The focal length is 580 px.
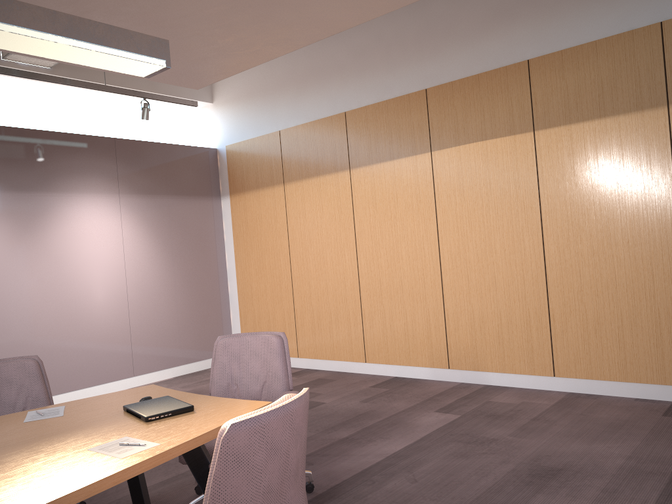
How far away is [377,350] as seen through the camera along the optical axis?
6600mm

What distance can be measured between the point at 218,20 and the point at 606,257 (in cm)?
366

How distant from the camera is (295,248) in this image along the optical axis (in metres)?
7.35

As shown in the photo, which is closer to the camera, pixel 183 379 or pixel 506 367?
pixel 506 367

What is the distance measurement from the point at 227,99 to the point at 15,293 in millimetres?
3715

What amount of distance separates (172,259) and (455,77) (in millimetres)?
4191

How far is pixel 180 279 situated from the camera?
7652mm

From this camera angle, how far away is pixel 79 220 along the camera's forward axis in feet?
21.9

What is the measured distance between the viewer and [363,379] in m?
6.44

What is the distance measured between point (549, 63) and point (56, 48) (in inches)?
165

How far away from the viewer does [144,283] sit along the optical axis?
7247mm

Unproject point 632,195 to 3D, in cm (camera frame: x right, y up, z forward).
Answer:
(246, 46, 482)

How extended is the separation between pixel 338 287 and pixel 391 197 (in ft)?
4.24

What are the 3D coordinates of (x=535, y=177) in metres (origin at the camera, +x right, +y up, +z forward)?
(1.83, 0.68, 5.33)

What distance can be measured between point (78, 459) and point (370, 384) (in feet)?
14.2

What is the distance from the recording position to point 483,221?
5683 mm

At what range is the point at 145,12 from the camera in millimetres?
3820

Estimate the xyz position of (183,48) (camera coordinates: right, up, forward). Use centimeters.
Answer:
(-118, 158, 450)

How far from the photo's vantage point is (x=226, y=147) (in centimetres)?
811

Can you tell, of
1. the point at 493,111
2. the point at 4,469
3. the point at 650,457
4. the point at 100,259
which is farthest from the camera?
the point at 100,259

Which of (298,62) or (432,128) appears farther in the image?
(298,62)

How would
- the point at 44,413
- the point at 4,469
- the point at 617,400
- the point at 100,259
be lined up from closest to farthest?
the point at 4,469 → the point at 44,413 → the point at 617,400 → the point at 100,259

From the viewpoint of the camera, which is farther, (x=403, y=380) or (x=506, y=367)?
(x=403, y=380)
